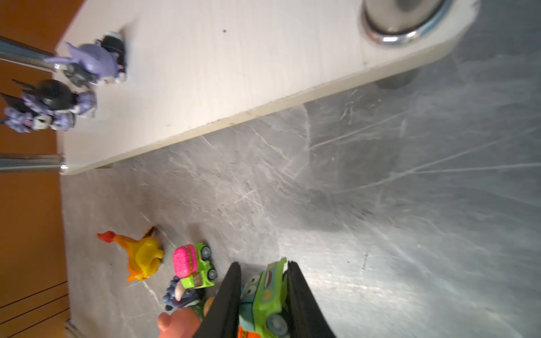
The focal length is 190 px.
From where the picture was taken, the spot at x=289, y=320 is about 6.9 cm away.
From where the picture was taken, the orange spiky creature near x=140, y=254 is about 24.6 cm away.
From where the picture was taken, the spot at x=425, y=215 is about 12.4 cm away.
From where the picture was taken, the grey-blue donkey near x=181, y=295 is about 21.8 cm away.
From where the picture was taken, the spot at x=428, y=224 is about 12.3 cm away.
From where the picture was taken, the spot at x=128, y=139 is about 19.4 cm away.
